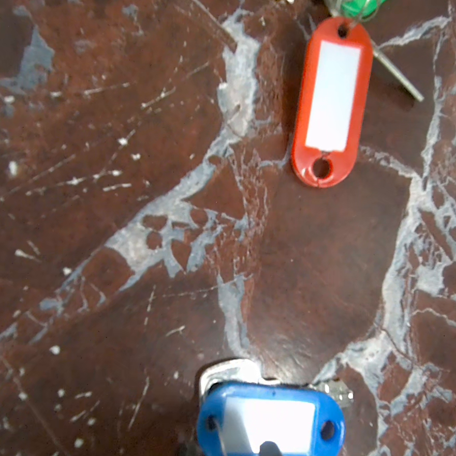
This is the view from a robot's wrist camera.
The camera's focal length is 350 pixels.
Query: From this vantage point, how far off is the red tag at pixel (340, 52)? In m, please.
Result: approximately 0.115m
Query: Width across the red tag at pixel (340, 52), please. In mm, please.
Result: approximately 23mm
